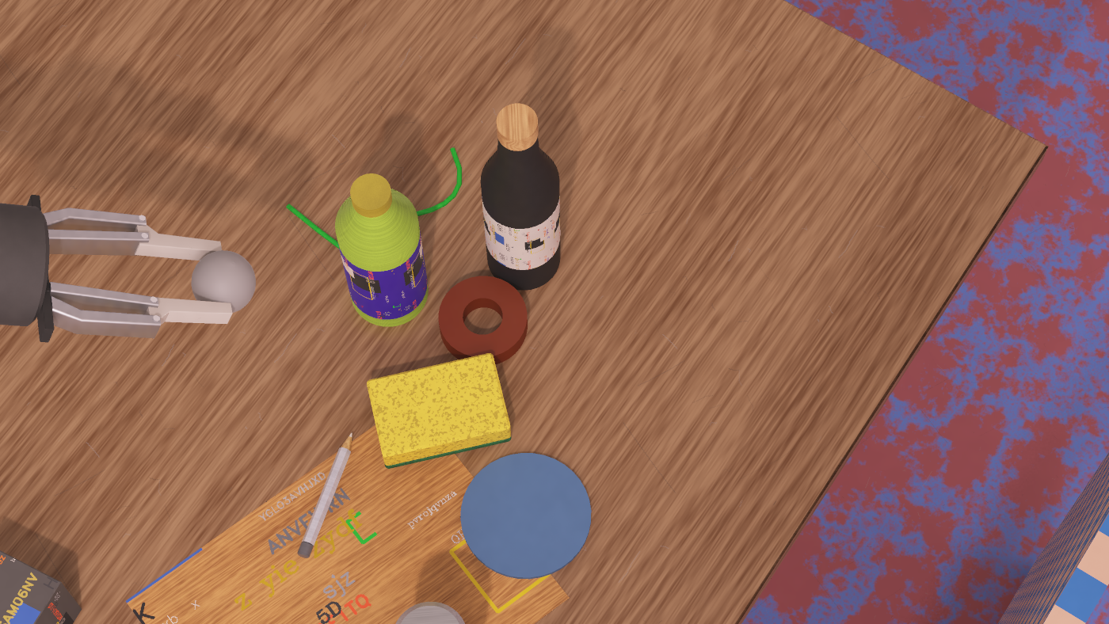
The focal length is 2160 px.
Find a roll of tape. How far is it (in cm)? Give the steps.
Pixel: (480, 298)
Endpoints: (438, 312), (527, 325)
Apparent size = sqrt((527 - 438)**2 + (325 - 312)**2) = 90 px
True size ~ 7.2 cm
Distance from the camera = focal length * true size / apparent size = 2160 * 7.2 / 90 = 172.8 cm
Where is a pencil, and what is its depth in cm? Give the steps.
Pixel: (325, 499)
Endpoints: (302, 557), (351, 433)
Apparent size = sqrt((351 - 302)**2 + (557 - 433)**2) = 133 px
True size ~ 10.6 cm
Distance from the camera = focal length * true size / apparent size = 2160 * 10.6 / 133 = 172.2 cm
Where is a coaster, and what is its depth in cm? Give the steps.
Pixel: (525, 515)
Endpoints: (460, 515), (590, 515)
Apparent size = 590 - 460 = 130 px
True size ~ 10.1 cm
Distance from the camera = focal length * true size / apparent size = 2160 * 10.1 / 130 = 167.8 cm
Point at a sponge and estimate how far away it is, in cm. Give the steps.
Pixel: (439, 410)
Endpoints: (375, 425), (502, 396)
Apparent size = sqrt((502 - 375)**2 + (425 - 396)**2) = 130 px
True size ~ 10.1 cm
Distance from the camera = focal length * true size / apparent size = 2160 * 10.1 / 130 = 167.8 cm
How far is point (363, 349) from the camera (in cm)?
173.6
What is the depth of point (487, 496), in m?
1.680
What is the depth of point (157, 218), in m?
1.784
